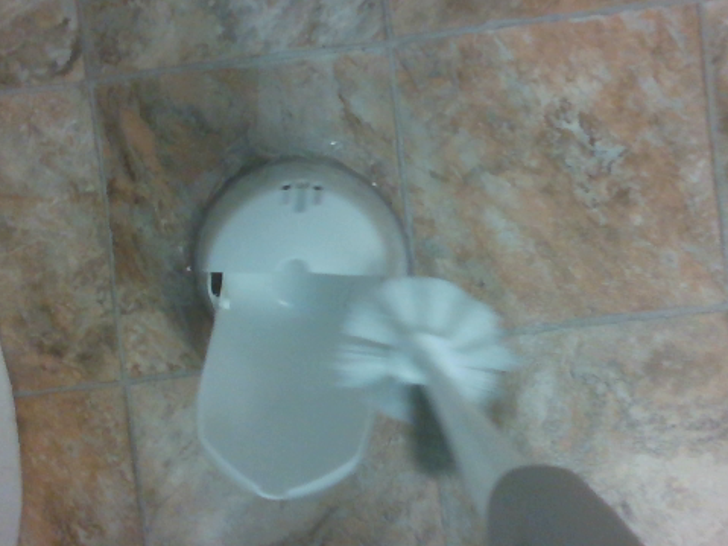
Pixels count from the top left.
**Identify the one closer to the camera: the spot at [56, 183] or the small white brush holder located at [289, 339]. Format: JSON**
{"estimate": "small white brush holder located at [289, 339]"}

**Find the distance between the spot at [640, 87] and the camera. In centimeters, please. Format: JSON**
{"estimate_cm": 60.1}

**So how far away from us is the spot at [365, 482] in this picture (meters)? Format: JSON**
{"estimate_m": 0.621}

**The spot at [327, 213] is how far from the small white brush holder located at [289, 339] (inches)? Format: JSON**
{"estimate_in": 4.2}

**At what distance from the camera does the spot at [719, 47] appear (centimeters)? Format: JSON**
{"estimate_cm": 59.9}

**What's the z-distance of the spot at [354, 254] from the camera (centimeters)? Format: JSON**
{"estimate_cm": 44.0}

